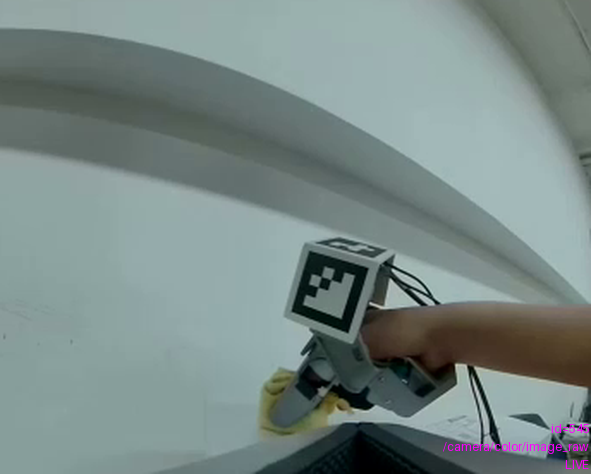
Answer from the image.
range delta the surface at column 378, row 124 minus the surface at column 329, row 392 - 33.1 centimeters
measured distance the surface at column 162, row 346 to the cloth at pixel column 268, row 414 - 30.0 centimeters
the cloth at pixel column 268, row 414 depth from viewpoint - 22.0 centimeters
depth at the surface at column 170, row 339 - 43.7 centimeters
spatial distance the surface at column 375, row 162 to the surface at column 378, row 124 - 8.5 centimeters
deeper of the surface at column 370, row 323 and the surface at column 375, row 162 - the surface at column 375, row 162
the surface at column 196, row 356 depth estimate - 44.2 centimeters
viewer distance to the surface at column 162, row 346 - 42.9 centimeters
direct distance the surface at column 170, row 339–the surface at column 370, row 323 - 39.1 centimeters
